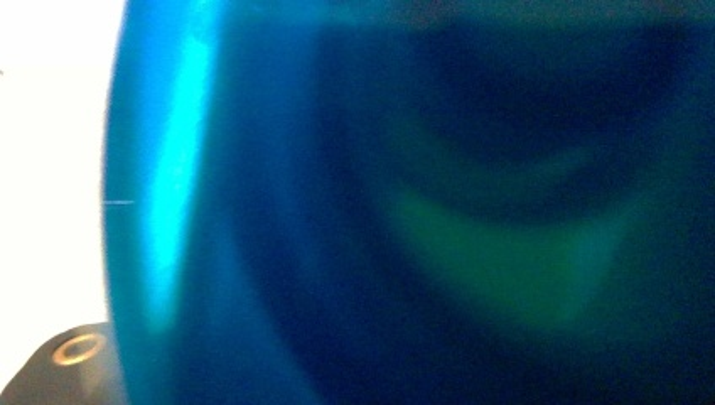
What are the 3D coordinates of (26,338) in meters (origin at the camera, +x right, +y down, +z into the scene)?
(-0.166, 0.068, 0.182)

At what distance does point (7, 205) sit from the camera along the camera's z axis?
21.2 cm

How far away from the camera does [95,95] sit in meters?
0.239

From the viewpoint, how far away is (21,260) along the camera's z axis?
7.84 inches

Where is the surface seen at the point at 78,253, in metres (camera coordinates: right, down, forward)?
(-0.153, 0.028, 0.199)

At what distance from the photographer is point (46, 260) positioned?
0.198 meters

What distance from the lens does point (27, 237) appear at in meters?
0.204

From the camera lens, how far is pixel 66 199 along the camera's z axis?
211 millimetres

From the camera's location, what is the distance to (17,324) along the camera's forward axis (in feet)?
0.612

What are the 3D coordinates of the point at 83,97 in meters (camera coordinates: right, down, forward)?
(-0.180, -0.070, 0.239)

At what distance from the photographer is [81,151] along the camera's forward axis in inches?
8.78

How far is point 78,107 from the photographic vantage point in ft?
0.774
